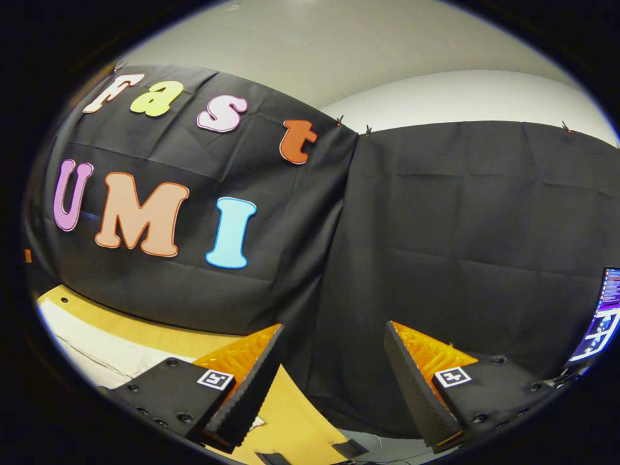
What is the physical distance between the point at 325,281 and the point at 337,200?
1.665 ft

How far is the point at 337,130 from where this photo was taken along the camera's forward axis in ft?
3.833

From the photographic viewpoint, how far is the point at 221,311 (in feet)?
2.542

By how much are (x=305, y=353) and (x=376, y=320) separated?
0.515 meters

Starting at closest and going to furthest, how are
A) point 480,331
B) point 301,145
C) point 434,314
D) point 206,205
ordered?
point 480,331 → point 434,314 → point 206,205 → point 301,145

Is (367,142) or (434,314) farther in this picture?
(367,142)

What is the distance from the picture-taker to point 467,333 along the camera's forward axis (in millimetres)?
456

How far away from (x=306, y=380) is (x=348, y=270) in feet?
2.780

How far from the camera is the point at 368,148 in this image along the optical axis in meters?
1.138

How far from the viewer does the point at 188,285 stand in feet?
2.348

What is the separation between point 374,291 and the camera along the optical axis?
2.653 ft

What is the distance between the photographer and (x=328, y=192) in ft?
3.498

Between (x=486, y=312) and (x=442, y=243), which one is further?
(x=442, y=243)

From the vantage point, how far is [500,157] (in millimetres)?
488

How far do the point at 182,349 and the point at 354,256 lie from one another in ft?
2.917

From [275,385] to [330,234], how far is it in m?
0.841

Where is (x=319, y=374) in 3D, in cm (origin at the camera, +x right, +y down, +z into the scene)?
(2.3, 91.9, 92.6)

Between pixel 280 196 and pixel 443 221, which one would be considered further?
pixel 280 196

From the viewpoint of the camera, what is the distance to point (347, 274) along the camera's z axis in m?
0.955

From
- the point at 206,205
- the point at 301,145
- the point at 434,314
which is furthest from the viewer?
the point at 301,145

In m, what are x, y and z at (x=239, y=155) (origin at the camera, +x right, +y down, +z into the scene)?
(-0.324, -0.384, 0.831)

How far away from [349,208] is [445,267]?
1.994 feet

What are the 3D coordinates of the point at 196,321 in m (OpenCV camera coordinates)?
(-0.504, 0.424, 0.715)
